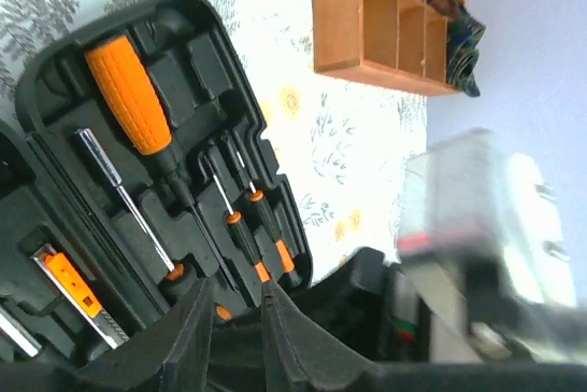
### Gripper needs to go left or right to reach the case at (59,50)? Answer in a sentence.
I'm going with left.

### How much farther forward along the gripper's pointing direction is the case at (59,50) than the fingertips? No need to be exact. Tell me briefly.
Approx. 4 in.

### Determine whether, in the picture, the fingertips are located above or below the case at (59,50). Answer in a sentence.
The fingertips appear below the case at (59,50) in the picture.

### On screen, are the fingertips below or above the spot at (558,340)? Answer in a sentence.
The fingertips appear above the spot at (558,340) in the photo.

